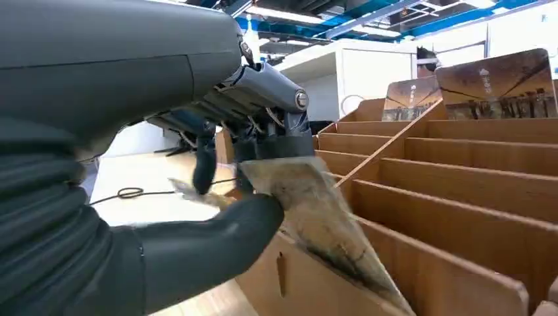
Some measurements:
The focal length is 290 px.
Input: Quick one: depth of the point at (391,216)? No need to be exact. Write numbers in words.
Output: fourteen centimetres
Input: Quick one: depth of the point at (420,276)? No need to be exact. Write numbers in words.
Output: ten centimetres
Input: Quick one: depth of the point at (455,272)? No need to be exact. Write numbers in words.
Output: nine centimetres
